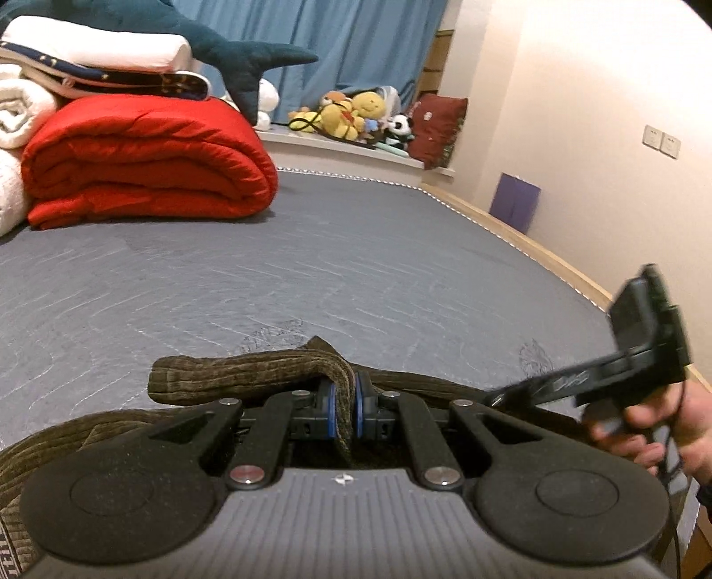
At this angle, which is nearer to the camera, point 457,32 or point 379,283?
point 379,283

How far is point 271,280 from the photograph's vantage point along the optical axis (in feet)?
1.665

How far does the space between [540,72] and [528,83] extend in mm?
91

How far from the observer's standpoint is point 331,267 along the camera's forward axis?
592 mm

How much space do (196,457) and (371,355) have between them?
353 mm

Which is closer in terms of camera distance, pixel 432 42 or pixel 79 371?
pixel 79 371

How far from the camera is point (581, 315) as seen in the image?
684mm

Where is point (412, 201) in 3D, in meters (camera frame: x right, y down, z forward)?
(0.260, -0.367, 1.182)

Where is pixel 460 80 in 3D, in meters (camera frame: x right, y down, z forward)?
(0.557, -1.032, 1.245)

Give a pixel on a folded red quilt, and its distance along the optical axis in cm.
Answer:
[146, 160], 51.5 cm

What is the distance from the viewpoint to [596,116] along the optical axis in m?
0.878

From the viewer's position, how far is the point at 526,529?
4.0 centimetres

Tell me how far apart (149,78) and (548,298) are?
1.067 meters

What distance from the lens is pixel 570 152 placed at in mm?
1026

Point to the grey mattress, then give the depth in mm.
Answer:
(356, 266), 621 mm

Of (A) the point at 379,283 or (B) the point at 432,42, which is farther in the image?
(B) the point at 432,42

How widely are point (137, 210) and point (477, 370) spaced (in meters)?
0.690

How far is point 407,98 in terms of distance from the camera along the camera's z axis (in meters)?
1.657

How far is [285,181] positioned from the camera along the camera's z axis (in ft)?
3.431
